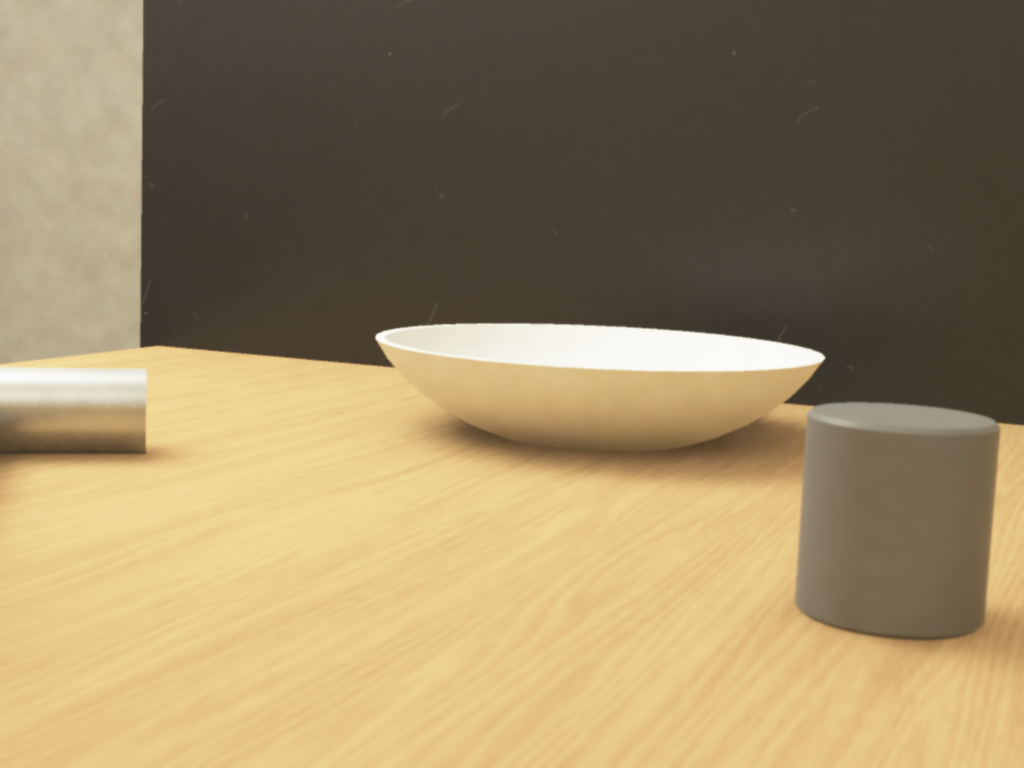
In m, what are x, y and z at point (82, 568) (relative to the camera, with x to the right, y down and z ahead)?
(-0.094, 0.041, 0.318)

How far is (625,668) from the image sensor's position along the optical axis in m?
0.264

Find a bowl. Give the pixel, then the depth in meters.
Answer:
(598,393), 0.459 meters

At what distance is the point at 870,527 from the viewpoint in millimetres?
288

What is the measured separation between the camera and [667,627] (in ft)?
0.956

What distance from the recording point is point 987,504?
292 mm

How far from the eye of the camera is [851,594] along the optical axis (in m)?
0.291

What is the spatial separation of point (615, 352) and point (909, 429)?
324 millimetres

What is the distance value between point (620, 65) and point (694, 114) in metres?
0.042

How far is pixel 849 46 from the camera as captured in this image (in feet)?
2.037

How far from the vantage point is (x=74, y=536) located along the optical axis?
347 millimetres

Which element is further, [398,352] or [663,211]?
[663,211]

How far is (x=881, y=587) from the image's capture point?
28.8cm

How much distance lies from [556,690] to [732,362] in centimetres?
34.4

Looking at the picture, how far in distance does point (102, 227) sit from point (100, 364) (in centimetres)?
282.3

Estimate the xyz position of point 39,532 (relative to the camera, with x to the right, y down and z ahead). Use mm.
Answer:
(-114, 36, 350)

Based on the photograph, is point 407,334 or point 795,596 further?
point 407,334

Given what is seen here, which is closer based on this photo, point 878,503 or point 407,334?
point 878,503
